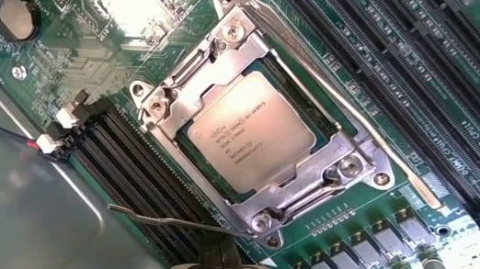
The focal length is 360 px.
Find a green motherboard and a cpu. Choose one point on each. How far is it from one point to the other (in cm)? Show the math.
Green motherboard: pixel (126, 0), depth ≈ 15.6 cm
Cpu: pixel (265, 133), depth ≈ 14.6 cm
Difference in the image plane ≈ 8.2 cm
Depth difference = 15.6 - 14.6 = 1.0 cm
Straight-line distance = sqrt(difference in the image plane^2 + depth difference^2) = sqrt(8.2^2 + 1.0^2) = 8.3 cm
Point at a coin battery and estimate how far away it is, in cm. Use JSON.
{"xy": [17, 17], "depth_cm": 17.2}
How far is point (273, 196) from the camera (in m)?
0.15
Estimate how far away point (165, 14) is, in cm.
15.2
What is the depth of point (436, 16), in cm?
11.7
